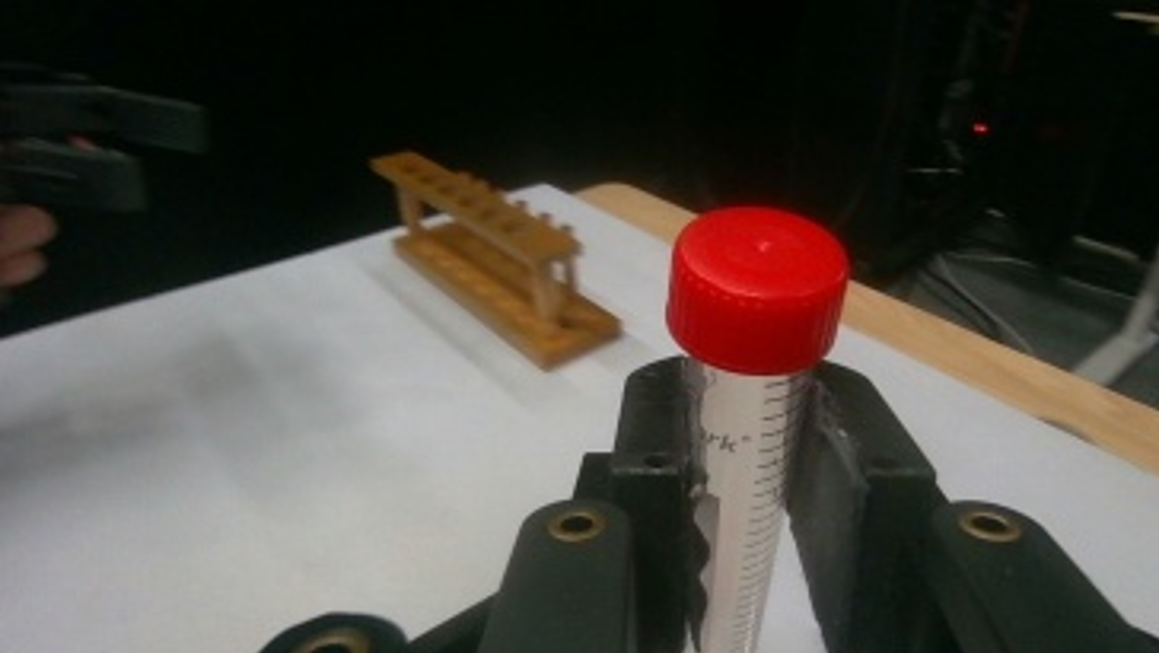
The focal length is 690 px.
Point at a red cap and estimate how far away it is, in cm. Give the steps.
Pixel: (762, 262)
Endpoints: (672, 274), (837, 307)
Apparent size = √((837 − 672)² + (307 − 274)²) = 168 px
Real size ≈ 1.9 cm
Depth = focal length × real size ÷ apparent size = 690 × 1.9 ÷ 168 = 7.8 cm
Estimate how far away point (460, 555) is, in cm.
34.1
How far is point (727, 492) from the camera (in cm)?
8.9
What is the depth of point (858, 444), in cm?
7.7
